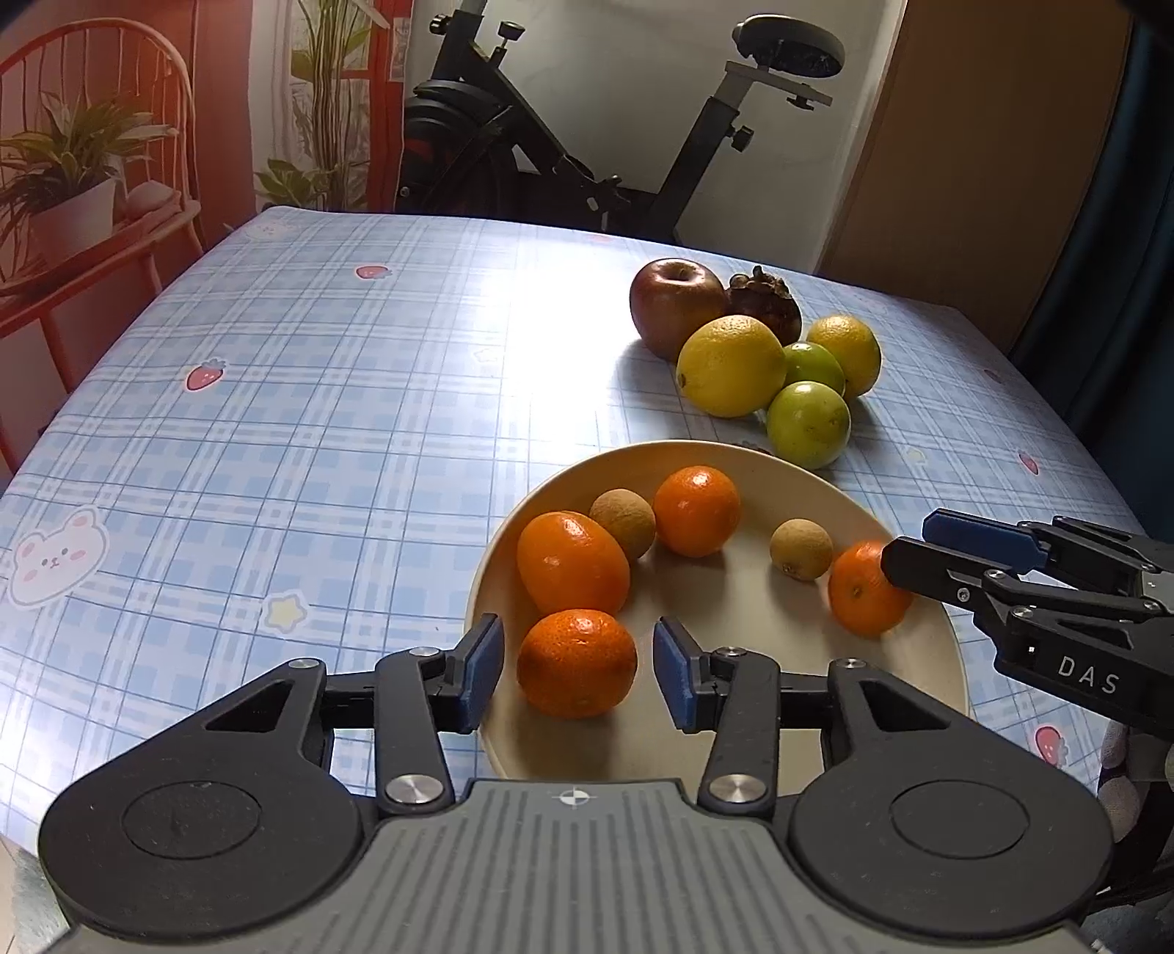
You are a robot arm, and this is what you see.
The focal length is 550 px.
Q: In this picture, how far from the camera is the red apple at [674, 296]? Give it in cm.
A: It's about 30.1 cm away.
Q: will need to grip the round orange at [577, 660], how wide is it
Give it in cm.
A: Best guess: 3.3 cm.
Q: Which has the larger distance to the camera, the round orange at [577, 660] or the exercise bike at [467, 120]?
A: The exercise bike is farther.
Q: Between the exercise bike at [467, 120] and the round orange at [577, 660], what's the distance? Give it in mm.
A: That's roughly 1184 mm.
